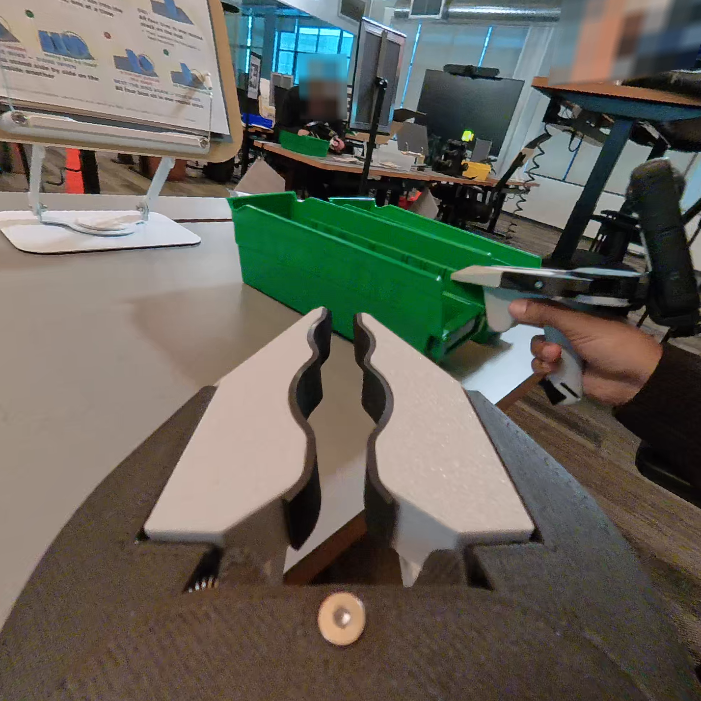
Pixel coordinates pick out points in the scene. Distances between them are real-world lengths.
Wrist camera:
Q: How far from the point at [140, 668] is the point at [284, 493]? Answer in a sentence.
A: The real-world distance between the point at [284, 493] and the point at [140, 668] is approximately 1.2 inches.
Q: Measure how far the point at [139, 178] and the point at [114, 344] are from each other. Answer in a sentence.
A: The straight-line distance between the point at [139, 178] and the point at [114, 344] is 179.8 inches.
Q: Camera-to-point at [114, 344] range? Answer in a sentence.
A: The camera is separated from the point at [114, 344] by 13.2 inches.
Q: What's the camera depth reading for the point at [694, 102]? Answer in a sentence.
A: Relative to the camera, the point at [694, 102] sits at a depth of 50.9 inches.
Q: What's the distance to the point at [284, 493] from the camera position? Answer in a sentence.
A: The photo places the point at [284, 493] at a depth of 2.8 inches.
